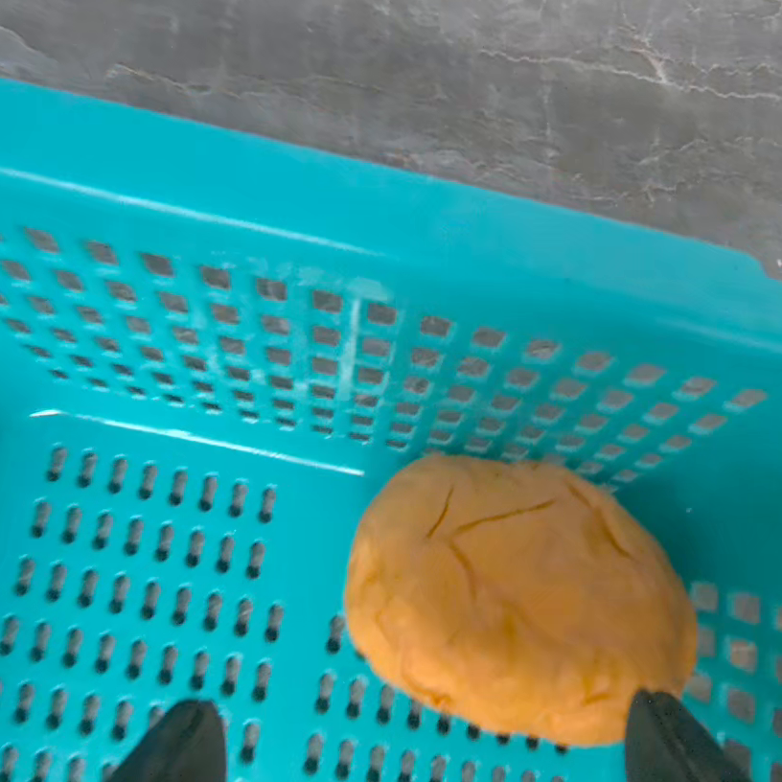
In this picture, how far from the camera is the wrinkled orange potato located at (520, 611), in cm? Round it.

15 cm

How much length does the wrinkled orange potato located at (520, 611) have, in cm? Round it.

9 cm

